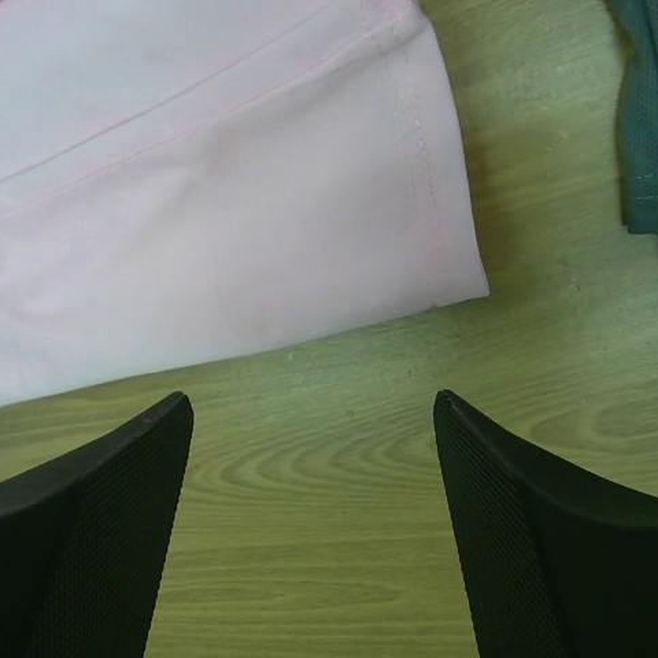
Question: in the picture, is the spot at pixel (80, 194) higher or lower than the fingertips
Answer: Higher

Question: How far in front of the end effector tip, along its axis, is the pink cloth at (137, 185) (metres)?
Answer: 0.114

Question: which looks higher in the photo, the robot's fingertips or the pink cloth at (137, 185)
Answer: The pink cloth at (137, 185)

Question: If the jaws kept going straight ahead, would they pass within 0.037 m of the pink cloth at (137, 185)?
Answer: No

